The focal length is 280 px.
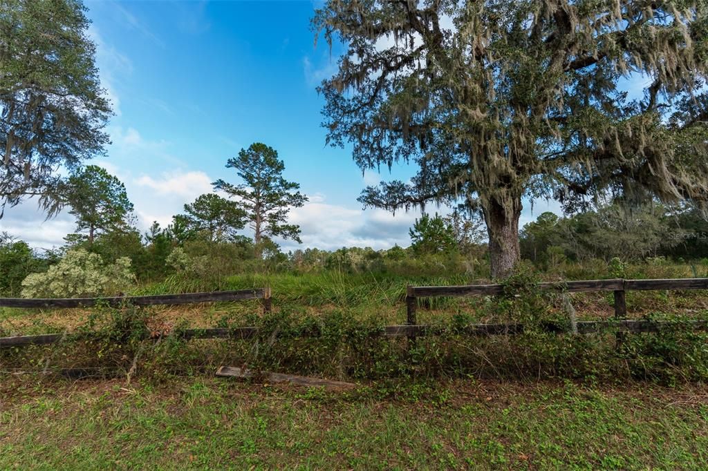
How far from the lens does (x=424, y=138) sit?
784 centimetres

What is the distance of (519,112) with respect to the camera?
6703 mm

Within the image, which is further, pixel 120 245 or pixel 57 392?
pixel 120 245

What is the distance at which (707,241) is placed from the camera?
18.3 meters

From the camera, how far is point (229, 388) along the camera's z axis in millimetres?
3135

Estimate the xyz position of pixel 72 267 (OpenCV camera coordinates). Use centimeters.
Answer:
(-674, 77, 675)

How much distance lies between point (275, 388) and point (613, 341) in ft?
12.9

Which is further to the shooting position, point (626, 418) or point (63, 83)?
point (63, 83)

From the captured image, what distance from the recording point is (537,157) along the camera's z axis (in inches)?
259

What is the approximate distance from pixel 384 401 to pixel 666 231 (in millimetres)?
22679

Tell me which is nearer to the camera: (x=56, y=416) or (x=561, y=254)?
(x=56, y=416)

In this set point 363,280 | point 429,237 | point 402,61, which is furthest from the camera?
point 429,237

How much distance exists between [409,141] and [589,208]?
5702mm

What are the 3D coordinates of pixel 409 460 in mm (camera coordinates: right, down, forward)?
(399, 1613, 2018)

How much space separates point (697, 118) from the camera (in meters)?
6.60

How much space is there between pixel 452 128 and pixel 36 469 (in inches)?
304

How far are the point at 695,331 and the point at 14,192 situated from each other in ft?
62.4

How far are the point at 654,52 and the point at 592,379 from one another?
7.59m

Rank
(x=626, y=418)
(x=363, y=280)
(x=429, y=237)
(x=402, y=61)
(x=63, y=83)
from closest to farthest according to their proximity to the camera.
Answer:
(x=626, y=418) → (x=363, y=280) → (x=402, y=61) → (x=63, y=83) → (x=429, y=237)

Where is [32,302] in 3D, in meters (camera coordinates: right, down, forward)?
(-4.48, 0.93, 3.91)

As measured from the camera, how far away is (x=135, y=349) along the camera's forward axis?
3.51 metres

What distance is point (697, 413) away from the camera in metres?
2.45

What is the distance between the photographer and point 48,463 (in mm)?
2082
